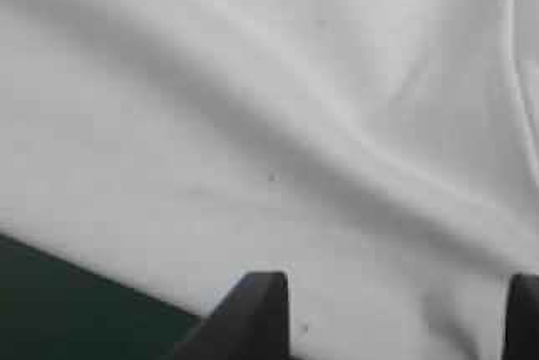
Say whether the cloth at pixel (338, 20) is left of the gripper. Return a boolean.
True
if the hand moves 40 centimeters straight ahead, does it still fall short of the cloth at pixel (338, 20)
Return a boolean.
False
